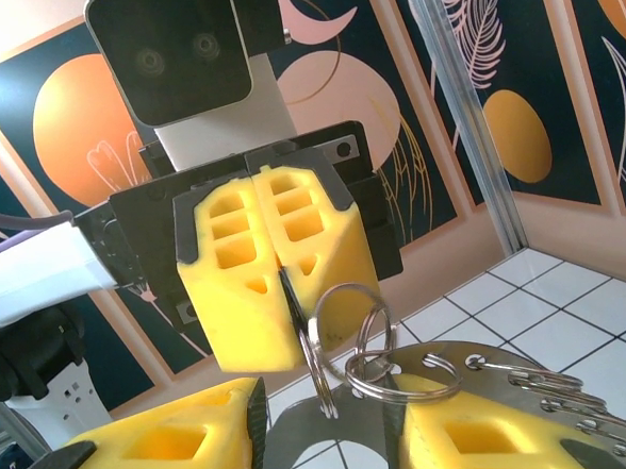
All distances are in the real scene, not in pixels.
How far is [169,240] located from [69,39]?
68.9 centimetres

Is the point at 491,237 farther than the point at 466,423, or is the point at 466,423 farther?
the point at 491,237

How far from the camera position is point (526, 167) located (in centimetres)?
76.1

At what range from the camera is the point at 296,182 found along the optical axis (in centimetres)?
13.4

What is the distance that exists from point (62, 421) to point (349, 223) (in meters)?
0.45

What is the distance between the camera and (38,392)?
0.40m

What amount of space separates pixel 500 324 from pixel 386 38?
0.54m

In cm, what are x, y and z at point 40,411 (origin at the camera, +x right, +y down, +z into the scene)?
(-26.6, 17.3, 40.5)

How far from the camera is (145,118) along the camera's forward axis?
141 mm

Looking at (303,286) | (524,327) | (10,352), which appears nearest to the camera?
(303,286)

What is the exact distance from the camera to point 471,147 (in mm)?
837

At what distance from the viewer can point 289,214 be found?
11.9 cm

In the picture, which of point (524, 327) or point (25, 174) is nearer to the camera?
point (524, 327)

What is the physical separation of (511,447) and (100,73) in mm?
792

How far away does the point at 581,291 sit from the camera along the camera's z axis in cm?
65.6

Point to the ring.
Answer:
(343, 323)

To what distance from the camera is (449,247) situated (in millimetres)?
885

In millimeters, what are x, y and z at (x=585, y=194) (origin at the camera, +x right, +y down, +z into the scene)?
(431, -64, 659)
